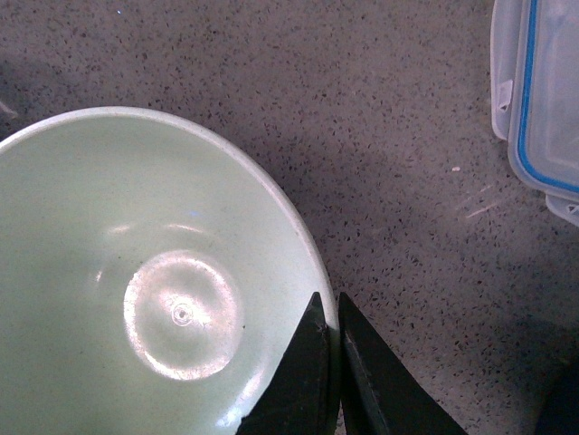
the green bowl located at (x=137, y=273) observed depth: 14.9 centimetres
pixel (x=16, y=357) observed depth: 12.8 centimetres
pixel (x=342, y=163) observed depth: 20.3 centimetres
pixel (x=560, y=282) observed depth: 19.2 centimetres
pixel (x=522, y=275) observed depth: 19.2 centimetres
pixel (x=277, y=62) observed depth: 21.6 centimetres
